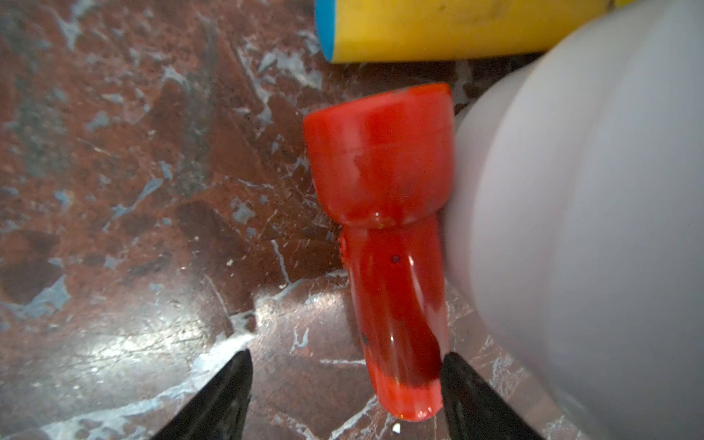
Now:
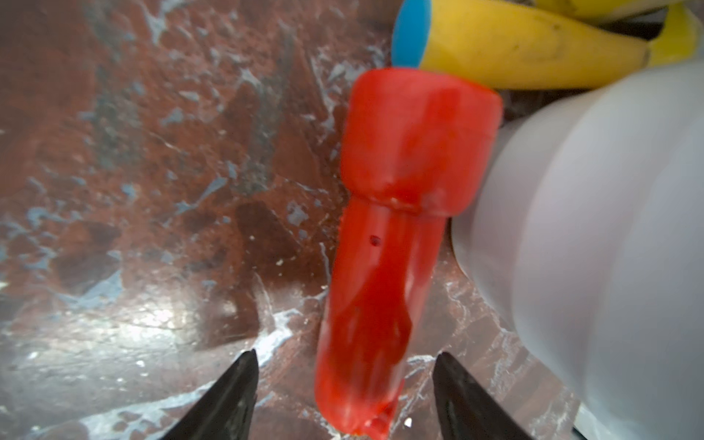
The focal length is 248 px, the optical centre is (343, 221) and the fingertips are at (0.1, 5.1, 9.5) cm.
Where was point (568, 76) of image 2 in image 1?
[517, 36]
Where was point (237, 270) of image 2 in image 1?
[185, 272]
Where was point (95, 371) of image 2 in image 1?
[50, 379]
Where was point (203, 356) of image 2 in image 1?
[159, 362]
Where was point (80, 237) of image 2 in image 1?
[19, 246]
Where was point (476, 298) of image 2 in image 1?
[460, 292]
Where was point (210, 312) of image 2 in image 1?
[161, 317]
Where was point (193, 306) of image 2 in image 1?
[142, 311]
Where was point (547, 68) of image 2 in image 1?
[489, 29]
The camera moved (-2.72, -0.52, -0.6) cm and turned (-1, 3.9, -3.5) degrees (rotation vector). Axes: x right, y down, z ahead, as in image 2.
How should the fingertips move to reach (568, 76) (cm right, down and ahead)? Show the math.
In image 1: (517, 36)
Lens distortion: small
Corrected for the turn = (517, 36) rotated by (1, -3.9, 3.5) degrees = (505, 48)
Disparity in x = 505 - 568 = -63 px
Pixels from centre = 505 - 343 = 162 px
Depth = (focal length * move right - pixels from centre * move ahead) / disparity = (248 * (-2.72) - 162 * (-0.6)) / (-63) = (-674.56 - (-97.2)) / (-63) = -577.36 / (-63) = 9.2 cm
Right of the camera: about 8.4 cm
Down from the camera: about -5.0 cm
From the fingertips = (right, down, depth) - fingertips = (8.4, -5.0, 9.2) - (0.1, 5.1, 9.5) = (8.3, -10.1, -0.3) cm
Would the fingertips close on that exact spot? no
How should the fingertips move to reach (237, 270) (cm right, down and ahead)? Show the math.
In image 1: (185, 272)
Lens distortion: small
Corrected for the turn = (185, 272) rotated by (1, -3.9, 3.5) degrees = (158, 259)
Disparity in x = 158 - 237 = -79 px
Pixels from centre = 158 - 343 = -185 px
Depth = (focal length * move right - pixels from centre * move ahead) / disparity = (248 * (-2.72) - (-185) * (-0.6)) / (-79) = (-674.56 - 111) / (-79) = -785.56 / (-79) = 9.9 cm
Right of the camera: about -4.3 cm
Down from the camera: about 1.8 cm
From the fingertips = (right, down, depth) - fingertips = (-4.3, 1.8, 9.9) - (0.1, 5.1, 9.5) = (-4.4, -3.3, 0.4) cm
Would the fingertips close on that exact spot? no
